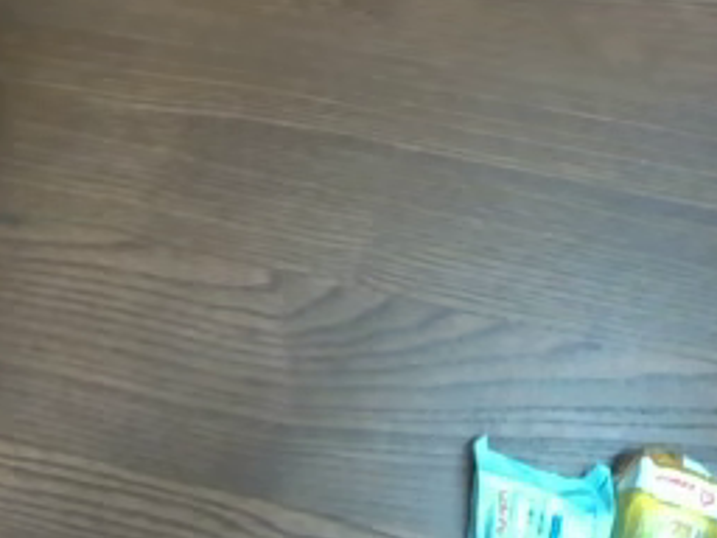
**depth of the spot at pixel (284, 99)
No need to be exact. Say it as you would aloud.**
fifty-five centimetres

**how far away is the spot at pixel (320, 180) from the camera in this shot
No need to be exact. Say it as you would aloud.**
fifty-three centimetres

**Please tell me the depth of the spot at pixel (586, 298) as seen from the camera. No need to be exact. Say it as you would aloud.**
fifty-one centimetres

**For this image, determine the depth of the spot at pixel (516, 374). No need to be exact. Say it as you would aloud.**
fifty centimetres

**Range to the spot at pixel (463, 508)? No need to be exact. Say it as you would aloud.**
forty-eight centimetres

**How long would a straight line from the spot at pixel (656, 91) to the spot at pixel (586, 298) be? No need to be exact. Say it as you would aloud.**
fourteen centimetres

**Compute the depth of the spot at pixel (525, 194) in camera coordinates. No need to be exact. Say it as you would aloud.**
fifty-three centimetres

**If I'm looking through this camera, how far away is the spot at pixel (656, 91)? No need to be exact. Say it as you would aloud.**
fifty-four centimetres

